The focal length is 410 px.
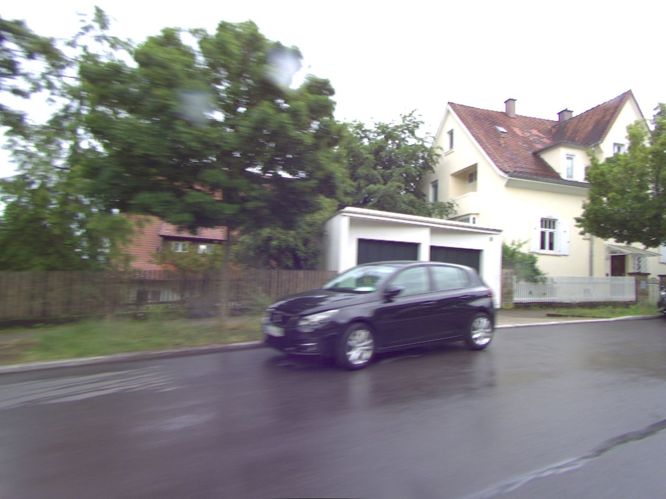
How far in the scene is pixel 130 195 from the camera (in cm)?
673

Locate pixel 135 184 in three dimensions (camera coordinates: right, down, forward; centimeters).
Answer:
(-348, -110, 709)

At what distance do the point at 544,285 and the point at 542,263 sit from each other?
12.0 feet

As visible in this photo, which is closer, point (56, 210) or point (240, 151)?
point (240, 151)

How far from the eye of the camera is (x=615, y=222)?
47.0 ft

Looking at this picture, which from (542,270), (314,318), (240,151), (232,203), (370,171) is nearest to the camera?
(314,318)

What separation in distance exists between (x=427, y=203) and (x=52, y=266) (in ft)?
55.8

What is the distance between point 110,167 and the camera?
6.53 m

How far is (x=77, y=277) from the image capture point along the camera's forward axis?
9.54 meters

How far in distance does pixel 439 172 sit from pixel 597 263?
955 cm

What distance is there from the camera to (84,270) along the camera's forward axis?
37.5 ft

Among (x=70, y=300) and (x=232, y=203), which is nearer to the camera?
(x=232, y=203)

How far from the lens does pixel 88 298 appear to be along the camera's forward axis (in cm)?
960

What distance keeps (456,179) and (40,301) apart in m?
21.2

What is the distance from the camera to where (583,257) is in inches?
814

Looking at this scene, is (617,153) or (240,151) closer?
(240,151)

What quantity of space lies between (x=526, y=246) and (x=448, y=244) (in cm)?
668

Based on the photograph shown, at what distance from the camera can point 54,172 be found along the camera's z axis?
35.9 ft

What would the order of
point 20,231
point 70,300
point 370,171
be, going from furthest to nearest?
1. point 370,171
2. point 20,231
3. point 70,300

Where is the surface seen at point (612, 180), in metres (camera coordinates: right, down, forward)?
(9.48, -2.25, 14.22)

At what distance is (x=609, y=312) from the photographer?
462 inches

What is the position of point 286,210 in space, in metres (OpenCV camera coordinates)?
(-0.96, -0.77, 8.39)

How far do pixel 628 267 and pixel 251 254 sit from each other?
18286 mm
